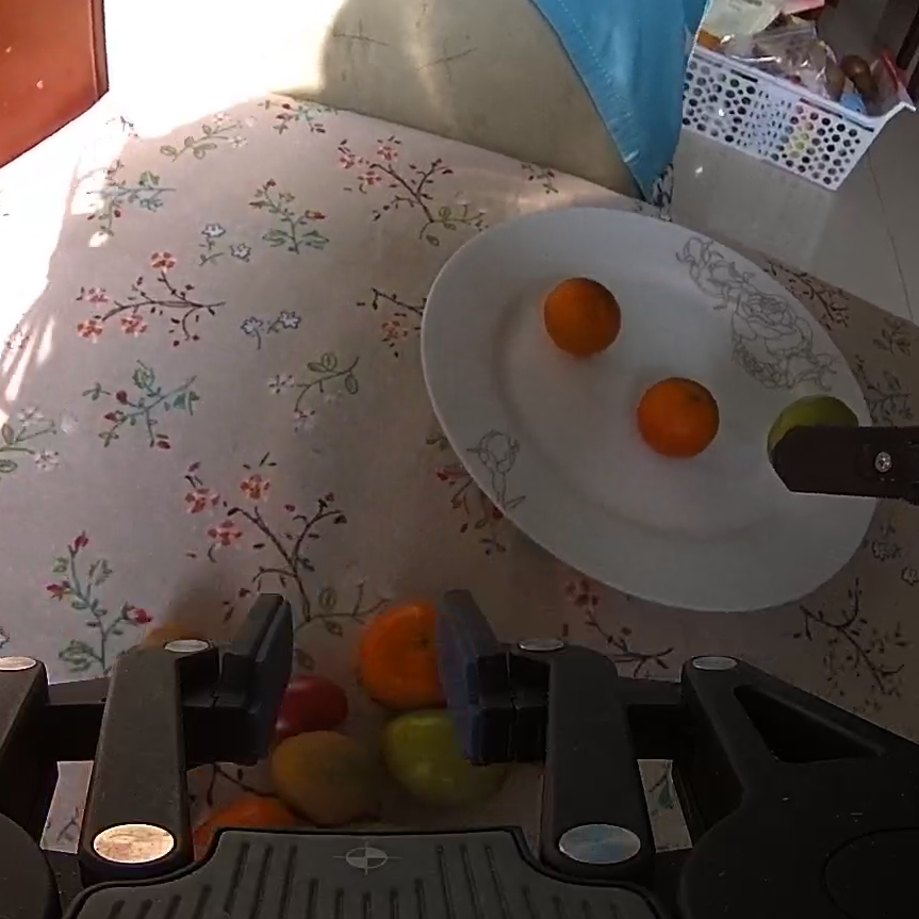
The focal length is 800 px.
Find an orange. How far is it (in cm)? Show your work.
Position in the image: (677, 412)
Edges: (678, 378), (678, 457)
Size in the image = 457 - 378 = 79 px
Physical size: about 2.9 cm
Distance from the camera = focal length * physical size / size in the image = 800 * 2.9 / 79 = 29.4 cm
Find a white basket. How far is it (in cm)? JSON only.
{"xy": [737, 104], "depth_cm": 110.3}
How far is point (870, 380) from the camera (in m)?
0.341
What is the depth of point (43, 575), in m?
0.239
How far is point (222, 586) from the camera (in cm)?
24.6
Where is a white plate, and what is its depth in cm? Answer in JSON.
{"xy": [707, 532], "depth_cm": 27.3}
